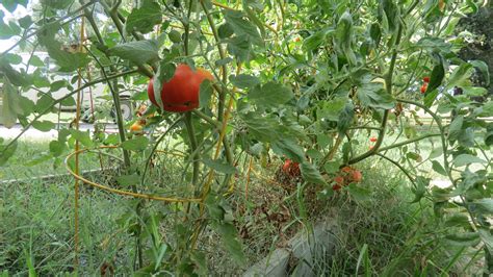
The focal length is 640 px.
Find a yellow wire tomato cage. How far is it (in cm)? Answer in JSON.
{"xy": [122, 191], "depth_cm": 114.4}
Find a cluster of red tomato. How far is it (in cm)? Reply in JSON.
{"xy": [346, 177], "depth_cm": 168.5}
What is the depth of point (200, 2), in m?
0.945
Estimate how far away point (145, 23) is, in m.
0.865
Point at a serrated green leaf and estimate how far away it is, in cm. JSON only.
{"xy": [136, 51], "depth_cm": 82.0}
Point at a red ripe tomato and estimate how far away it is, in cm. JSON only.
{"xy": [180, 90], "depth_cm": 90.6}
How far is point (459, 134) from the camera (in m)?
1.130
